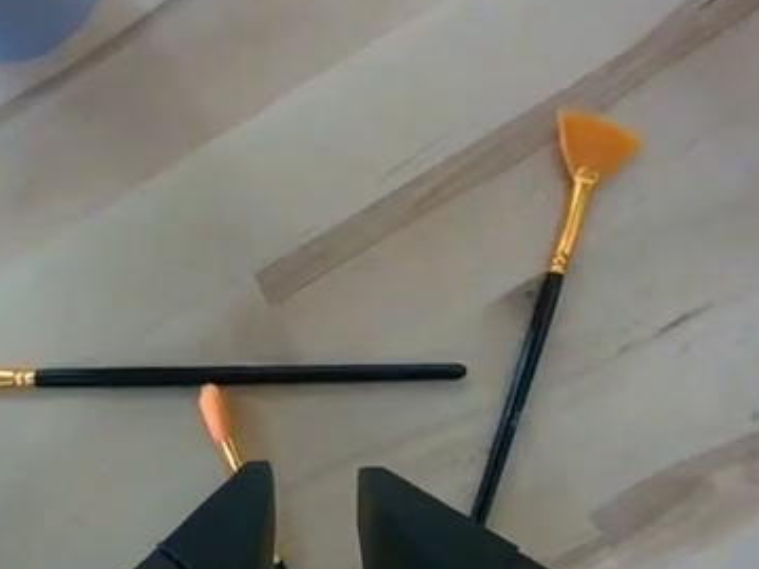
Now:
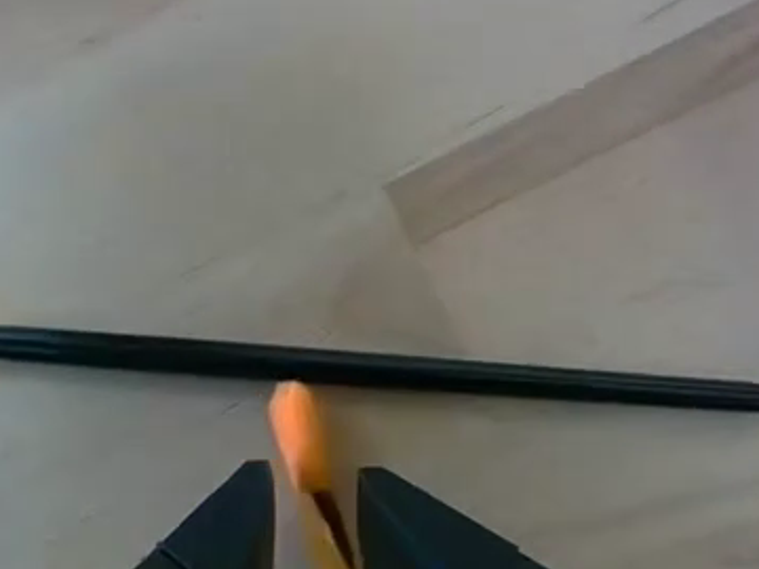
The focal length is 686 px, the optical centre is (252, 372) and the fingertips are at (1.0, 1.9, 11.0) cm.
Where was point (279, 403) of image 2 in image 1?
[204, 397]
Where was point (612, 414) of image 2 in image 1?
[382, 388]
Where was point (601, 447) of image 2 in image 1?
[378, 407]
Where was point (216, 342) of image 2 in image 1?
[171, 368]
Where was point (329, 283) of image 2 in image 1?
[229, 329]
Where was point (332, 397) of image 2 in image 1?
[232, 391]
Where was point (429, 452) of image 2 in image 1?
[287, 419]
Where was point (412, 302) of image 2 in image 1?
[272, 336]
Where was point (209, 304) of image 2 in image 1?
[164, 346]
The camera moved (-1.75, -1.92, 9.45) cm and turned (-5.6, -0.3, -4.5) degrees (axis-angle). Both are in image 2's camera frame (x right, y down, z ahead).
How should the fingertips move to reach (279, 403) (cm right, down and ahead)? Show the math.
In image 1: (204, 397)
Lens distortion: small
Corrected for the turn = (204, 397) rotated by (5.6, 0.3, 4.5) degrees = (208, 326)
Parallax in y = 326 - 403 = -77 px
Pixels from centre = 326 - 372 = -46 px
Depth = (focal length * move down - pixels from centre * move ahead) / parallax = (686 * (-1.92) - (-46) * 9.45) / (-77) = (-1317.12 - (-434.7)) / (-77) = -882.42 / (-77) = 11.5 cm
Right of the camera = (x - centre x) * depth / focal length = (279 - 252) * 11.5 / 686 = 0.5 cm
Down from the camera = (y - centre y) * depth / focal length = (403 - 372) * 11.5 / 686 = 0.5 cm
Offset = (right, down, depth) - fingertips = (0.5, 0.5, 11.5) - (1.0, 1.9, 11.0) = (-0.5, -1.4, 0.5) cm
Is that point where the fingertips would close? maybe
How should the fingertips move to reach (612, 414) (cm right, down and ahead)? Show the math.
In image 1: (382, 388)
Lens distortion: small
Corrected for the turn = (382, 388) rotated by (5.6, 0.3, 4.5) degrees = (387, 331)
Parallax in x = 387 - 612 = -225 px
Pixels from centre = 387 - 252 = 135 px
Depth = (focal length * move right - pixels from centre * move ahead) / parallax = (686 * (-1.75) - 135 * 9.45) / (-225) = (-1200.5 - 1275.75) / (-225) = -2476.25 / (-225) = 11.0 cm
Right of the camera = (x - centre x) * depth / focal length = (612 - 252) * 11.0 / 686 = 5.8 cm
Down from the camera = (y - centre y) * depth / focal length = (414 - 372) * 11.0 / 686 = 0.7 cm
Offset = (right, down, depth) - fingertips = (5.8, 0.7, 11.0) - (1.0, 1.9, 11.0) = (4.8, -1.2, 0.0) cm
Is that point where the fingertips would close? maybe
